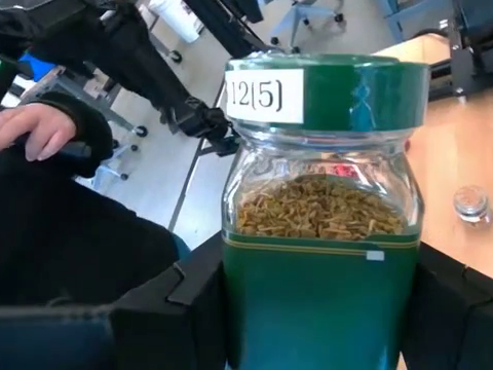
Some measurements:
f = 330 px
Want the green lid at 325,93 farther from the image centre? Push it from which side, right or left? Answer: Left
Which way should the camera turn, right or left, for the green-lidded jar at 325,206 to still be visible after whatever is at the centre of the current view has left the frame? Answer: Right
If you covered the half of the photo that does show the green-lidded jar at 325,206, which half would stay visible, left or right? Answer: Left
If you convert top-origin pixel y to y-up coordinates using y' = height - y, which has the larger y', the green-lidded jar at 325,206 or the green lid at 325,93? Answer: The green lid
